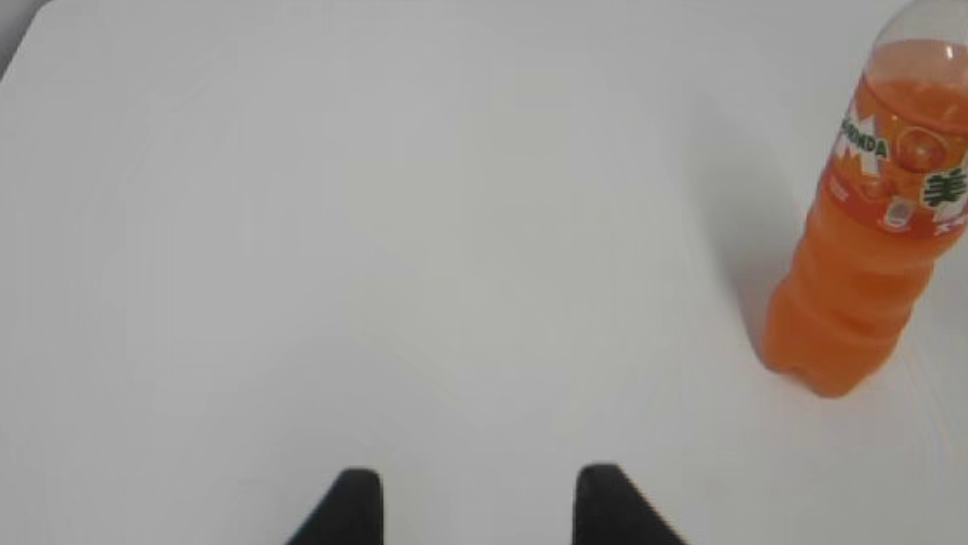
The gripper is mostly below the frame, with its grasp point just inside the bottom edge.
Query: How far vertically does the bottle at column 920, row 150 sit from the gripper's forward line, in the gripper's own frame?
Result: 0.007 m up.
Query: How far is the bottle at column 920, row 150 displaced sideways from the gripper fingers?
A. 0.163 m right
B. 0.163 m left
Result: A
Query: What's the forward offset of the bottle at column 920, row 150 from the fingertips along the tool axis?
A. 0.459 m
B. 0.311 m
C. 0.677 m
D. 0.210 m
Result: D
